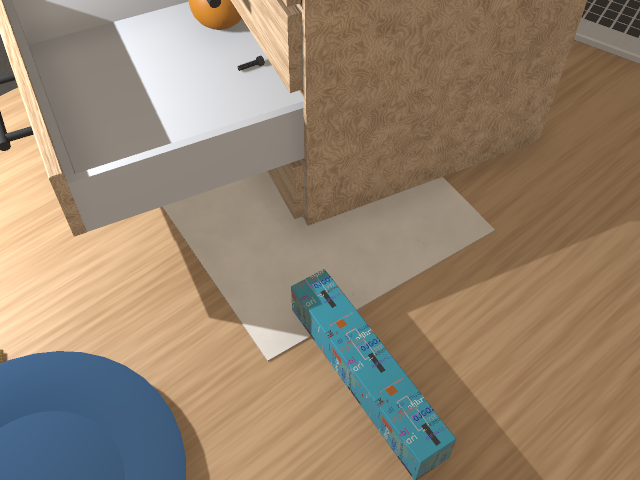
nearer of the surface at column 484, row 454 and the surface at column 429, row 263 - The surface at column 484, row 454
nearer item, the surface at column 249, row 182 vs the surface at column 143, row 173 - The surface at column 143, row 173
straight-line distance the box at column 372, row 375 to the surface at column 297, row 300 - 11 centimetres
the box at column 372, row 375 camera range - 66 centimetres
